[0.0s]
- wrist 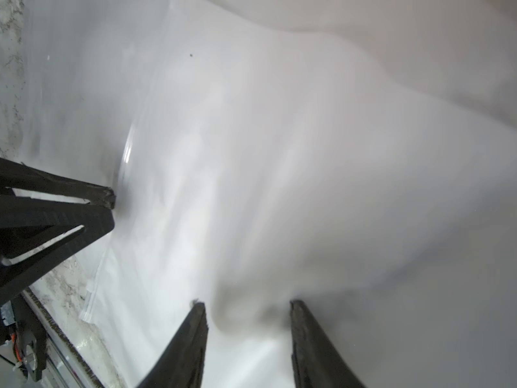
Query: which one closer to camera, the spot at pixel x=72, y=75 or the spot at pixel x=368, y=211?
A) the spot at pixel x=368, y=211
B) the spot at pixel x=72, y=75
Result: A
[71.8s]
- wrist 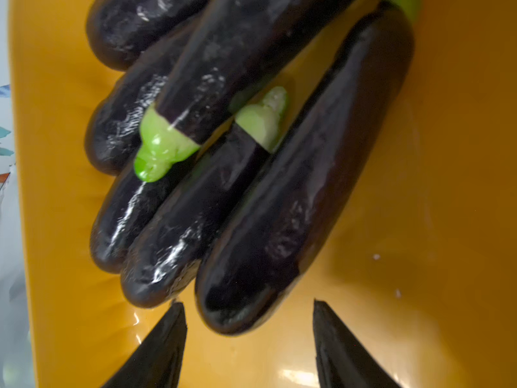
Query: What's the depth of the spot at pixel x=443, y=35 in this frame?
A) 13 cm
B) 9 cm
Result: B
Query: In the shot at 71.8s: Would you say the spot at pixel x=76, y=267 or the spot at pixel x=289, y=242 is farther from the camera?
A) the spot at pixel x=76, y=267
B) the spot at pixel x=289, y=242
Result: A
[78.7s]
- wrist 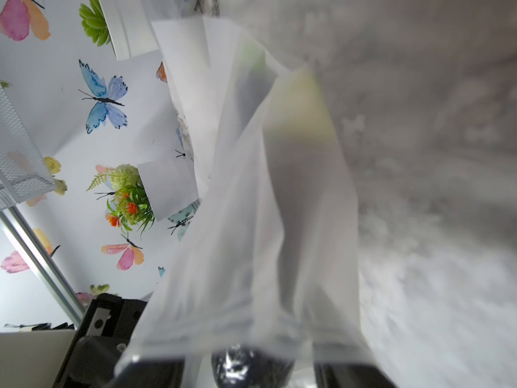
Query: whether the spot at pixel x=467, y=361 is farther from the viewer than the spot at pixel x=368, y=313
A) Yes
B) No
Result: B
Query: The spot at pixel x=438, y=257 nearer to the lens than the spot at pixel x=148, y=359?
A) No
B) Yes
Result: A
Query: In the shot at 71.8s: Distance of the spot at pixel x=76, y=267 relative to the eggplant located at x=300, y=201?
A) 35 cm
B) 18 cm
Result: B
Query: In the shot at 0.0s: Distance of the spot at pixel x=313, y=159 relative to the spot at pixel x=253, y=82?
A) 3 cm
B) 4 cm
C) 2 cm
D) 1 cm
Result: B
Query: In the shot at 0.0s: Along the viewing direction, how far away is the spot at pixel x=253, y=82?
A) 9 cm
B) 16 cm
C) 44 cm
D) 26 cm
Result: A
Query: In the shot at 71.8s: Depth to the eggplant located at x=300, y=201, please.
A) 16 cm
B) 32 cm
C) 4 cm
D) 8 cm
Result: D
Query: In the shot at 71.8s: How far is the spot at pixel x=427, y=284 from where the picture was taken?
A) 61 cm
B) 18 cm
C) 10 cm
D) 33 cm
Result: C
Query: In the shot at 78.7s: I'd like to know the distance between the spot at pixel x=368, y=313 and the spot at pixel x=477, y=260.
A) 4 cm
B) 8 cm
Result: B
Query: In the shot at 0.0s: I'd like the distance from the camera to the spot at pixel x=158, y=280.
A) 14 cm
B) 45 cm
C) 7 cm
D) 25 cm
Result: A
